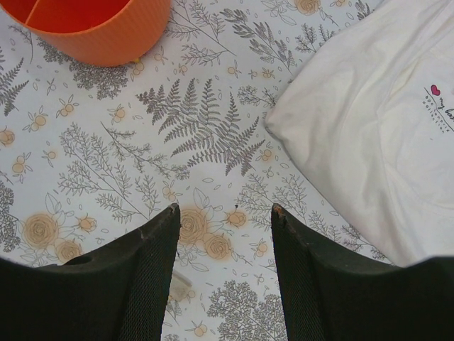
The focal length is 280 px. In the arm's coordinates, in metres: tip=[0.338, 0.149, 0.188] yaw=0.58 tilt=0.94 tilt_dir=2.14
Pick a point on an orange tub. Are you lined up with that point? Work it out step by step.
Orange tub: pixel (98, 32)
Where the gripper would land, going straight down: (224, 200)
Error right in the image ~ -0.108 m
Error up in the image ~ 0.144 m
Image right, in the arm's axes = (cos(yaw), sin(yaw)) = (cos(0.58), sin(0.58)) = (0.836, 0.548)
Image up, in the arm's axes = (-sin(yaw), cos(yaw)) = (-0.548, 0.836)
Move = error right * image right + error up * image up = -0.108 * (0.836, 0.548) + 0.144 * (-0.548, 0.836) = (-0.169, 0.061) m
Target = tip + move = (0.338, 0.149) + (-0.169, 0.061) = (0.169, 0.210) m
Length of the move = sqrt((-0.169)**2 + 0.061**2) = 0.180 m
Lined up (within 0.02 m)? 0.180 >= 0.02, so no
